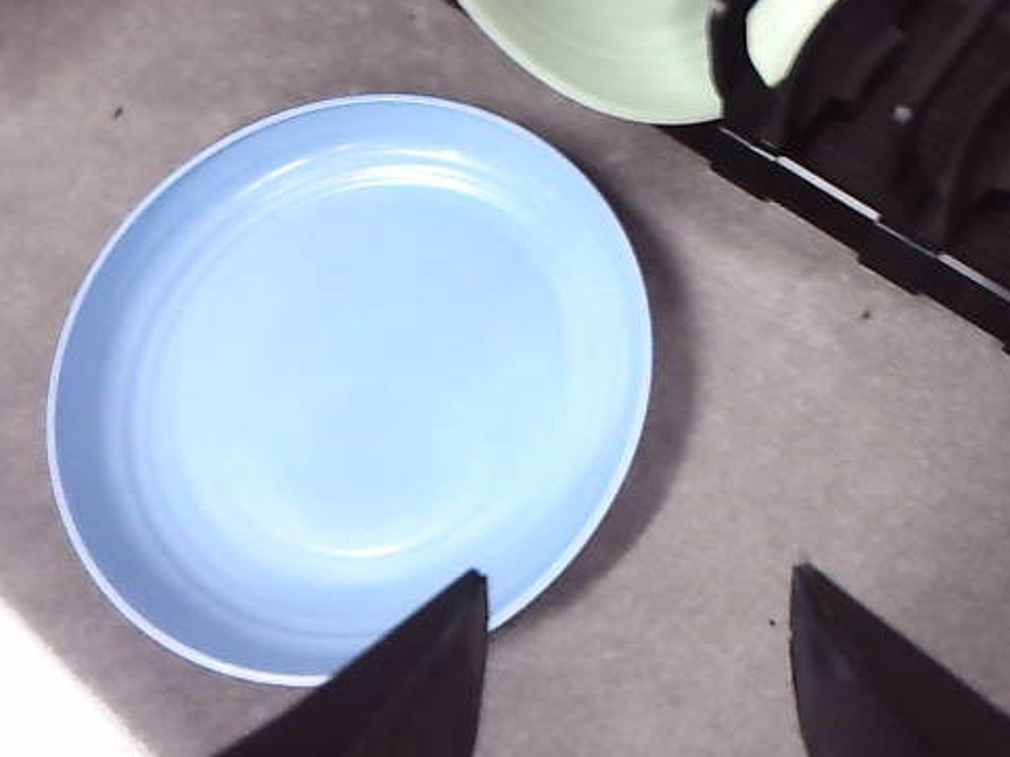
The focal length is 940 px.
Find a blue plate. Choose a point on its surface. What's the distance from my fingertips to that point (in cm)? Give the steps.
Where the fingertips would meet: pixel (641, 599), depth ≈ 12.3 cm
Blue plate: pixel (343, 379), depth ≈ 32.5 cm
Ahead = object depth − fingertip depth = 32.5 − 12.3 = 20.2 cm
Right of the fingertips ≈ -10.1 cm
Down from the fingertips ≈ -2.8 cm
Distance = √(ahead² + right² + down²) = √(20.2² + (-10.1)² + (-2.8)²) = 22.8 cm
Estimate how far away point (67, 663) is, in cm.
31.0
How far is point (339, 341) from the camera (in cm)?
32.9
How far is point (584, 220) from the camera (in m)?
0.320
